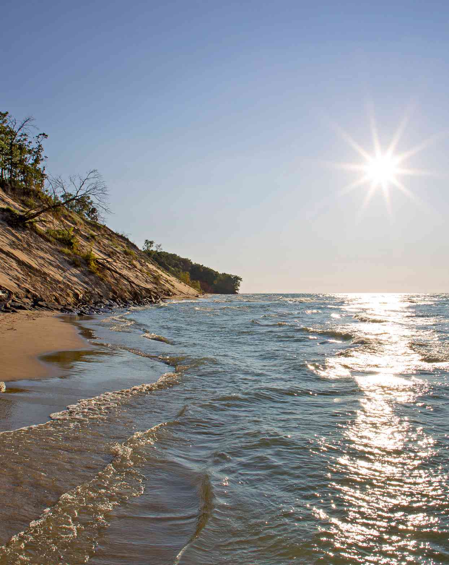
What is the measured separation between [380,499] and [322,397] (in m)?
3.45

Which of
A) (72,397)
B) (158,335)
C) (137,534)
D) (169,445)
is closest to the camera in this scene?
(137,534)

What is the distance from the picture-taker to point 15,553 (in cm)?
265

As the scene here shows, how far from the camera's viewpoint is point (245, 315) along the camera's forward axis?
2738 cm

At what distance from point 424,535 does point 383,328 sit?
17238 mm

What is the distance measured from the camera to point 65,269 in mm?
22656

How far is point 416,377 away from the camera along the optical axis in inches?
343

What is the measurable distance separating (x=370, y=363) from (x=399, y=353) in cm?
210

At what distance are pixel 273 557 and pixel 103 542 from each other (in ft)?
4.22

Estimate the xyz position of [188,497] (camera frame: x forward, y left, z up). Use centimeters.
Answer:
(367, 35, -207)

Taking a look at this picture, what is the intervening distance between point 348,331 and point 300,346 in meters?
5.10

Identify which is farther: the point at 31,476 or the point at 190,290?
the point at 190,290

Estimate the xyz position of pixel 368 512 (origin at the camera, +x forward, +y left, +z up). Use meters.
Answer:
(3.45, -1.30, -2.08)

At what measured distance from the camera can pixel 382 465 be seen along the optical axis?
4375mm

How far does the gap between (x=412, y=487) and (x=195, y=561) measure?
2.42m

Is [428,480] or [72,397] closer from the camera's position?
[428,480]

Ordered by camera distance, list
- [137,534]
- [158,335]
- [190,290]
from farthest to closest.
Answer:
[190,290] → [158,335] → [137,534]

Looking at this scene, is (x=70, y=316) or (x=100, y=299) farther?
(x=100, y=299)

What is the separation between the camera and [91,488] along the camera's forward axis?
11.8 ft

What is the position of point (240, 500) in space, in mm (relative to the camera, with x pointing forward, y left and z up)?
(3643, -150, -2077)

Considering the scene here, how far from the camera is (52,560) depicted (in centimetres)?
265

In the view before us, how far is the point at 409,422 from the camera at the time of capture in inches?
229

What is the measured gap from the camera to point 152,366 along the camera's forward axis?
9.33 metres
